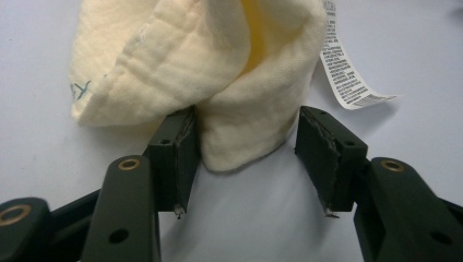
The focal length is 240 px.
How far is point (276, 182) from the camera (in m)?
0.104
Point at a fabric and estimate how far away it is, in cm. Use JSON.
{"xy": [221, 56], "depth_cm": 7.9}
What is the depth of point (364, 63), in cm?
13.7
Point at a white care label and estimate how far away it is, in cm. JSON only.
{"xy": [356, 95], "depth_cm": 12.6}
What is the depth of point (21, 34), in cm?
14.2
